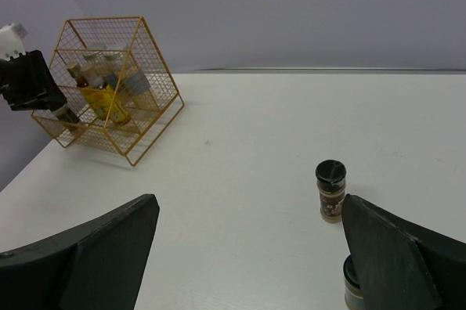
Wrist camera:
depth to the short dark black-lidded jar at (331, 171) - 40.9 cm
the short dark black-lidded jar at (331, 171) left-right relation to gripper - Right
